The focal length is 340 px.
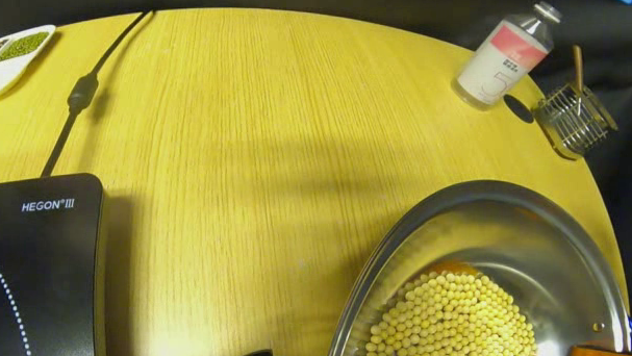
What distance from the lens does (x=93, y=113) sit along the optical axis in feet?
0.753

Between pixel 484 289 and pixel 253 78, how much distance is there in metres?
0.283

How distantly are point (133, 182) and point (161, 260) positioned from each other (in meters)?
0.068

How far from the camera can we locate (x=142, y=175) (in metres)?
0.210

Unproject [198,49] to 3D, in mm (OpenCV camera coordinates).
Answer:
(-114, -161, 314)

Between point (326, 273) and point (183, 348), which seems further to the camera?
point (326, 273)

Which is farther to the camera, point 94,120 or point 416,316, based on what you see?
point 94,120

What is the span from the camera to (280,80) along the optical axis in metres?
0.311

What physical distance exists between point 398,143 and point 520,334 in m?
0.211

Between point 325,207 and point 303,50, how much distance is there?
8.89 inches

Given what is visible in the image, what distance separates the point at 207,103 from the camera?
0.268 m

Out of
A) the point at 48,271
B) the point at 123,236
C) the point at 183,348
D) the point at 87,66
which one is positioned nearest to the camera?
the point at 48,271

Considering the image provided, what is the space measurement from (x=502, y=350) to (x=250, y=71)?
346 millimetres

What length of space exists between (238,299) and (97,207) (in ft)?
0.333

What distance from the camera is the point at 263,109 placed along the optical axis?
28.0cm

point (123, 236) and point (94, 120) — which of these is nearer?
point (123, 236)

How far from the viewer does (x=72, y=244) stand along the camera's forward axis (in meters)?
0.122

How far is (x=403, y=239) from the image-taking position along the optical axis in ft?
0.494

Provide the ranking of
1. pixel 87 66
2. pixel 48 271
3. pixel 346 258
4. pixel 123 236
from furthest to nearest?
pixel 87 66
pixel 346 258
pixel 123 236
pixel 48 271

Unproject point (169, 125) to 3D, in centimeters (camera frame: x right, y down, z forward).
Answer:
(-11.2, -5.2, 24.3)

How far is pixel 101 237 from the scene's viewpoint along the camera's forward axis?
0.443ft

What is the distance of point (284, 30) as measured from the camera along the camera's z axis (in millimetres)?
377

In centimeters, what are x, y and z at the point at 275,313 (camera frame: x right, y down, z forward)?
(-2.3, 9.0, 17.9)
